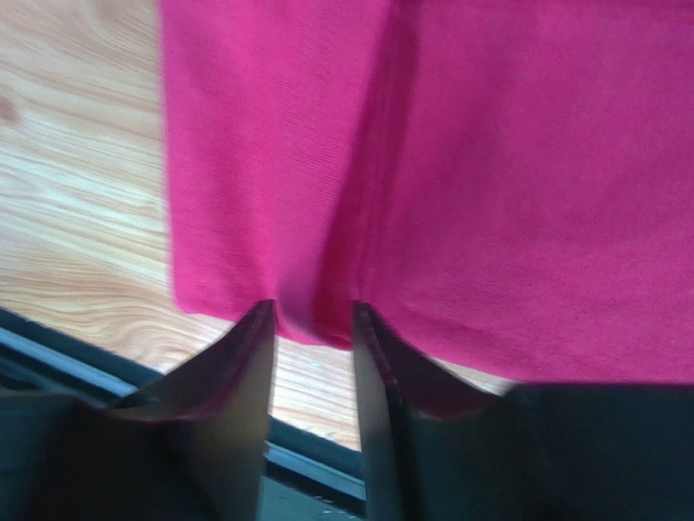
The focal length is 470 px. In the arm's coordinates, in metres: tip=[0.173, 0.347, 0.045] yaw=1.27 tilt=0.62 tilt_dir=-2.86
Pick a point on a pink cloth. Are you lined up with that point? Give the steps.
Pink cloth: at (488, 165)
Going straight down, the gripper lands at: (333, 287)
Error right in the picture ≈ 0.047 m
Error up in the picture ≈ 0.046 m
Picture right, in the arm's axes = (cos(yaw), sin(yaw)) = (cos(1.27), sin(1.27)) = (0.296, 0.955)
Picture up, in the arm's axes = (-sin(yaw), cos(yaw)) = (-0.955, 0.296)
Move = error right · picture right + error up · picture up = 0.047 · (0.296, 0.955) + 0.046 · (-0.955, 0.296) = (-0.030, 0.059) m
Target = tip + move = (0.173, 0.347) + (-0.030, 0.059) = (0.143, 0.406) m
Distance to move = √((-0.030)² + 0.059²) = 0.066 m
Lined up (within 0.02 m)? 0.066 ≥ 0.02, so no
